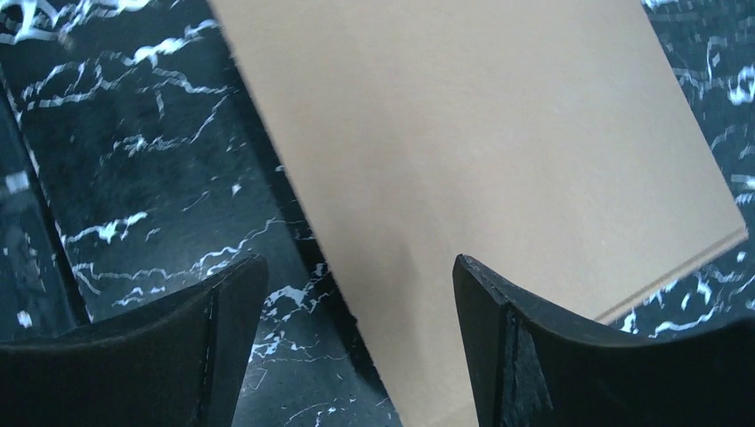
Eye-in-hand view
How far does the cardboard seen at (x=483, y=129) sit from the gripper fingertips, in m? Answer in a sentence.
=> Measured at the fingertips, my distance to the cardboard seen at (x=483, y=129) is 0.105 metres.
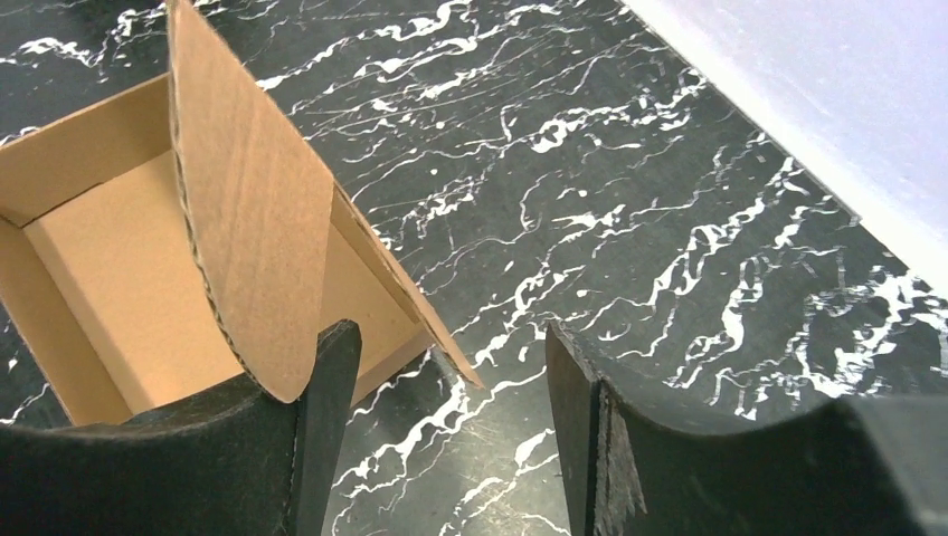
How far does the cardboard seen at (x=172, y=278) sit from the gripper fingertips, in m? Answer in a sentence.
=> Measured at the fingertips, my distance to the cardboard seen at (x=172, y=278) is 0.287 metres.
